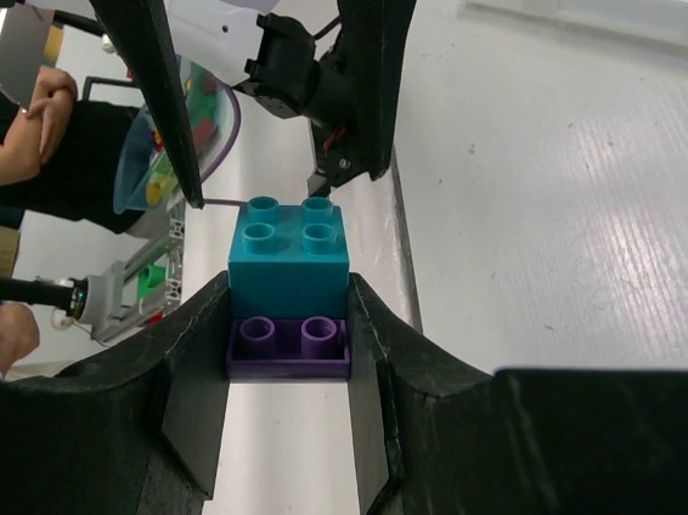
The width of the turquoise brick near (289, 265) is 3.0 cm.
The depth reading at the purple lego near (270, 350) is 12.1 cm.
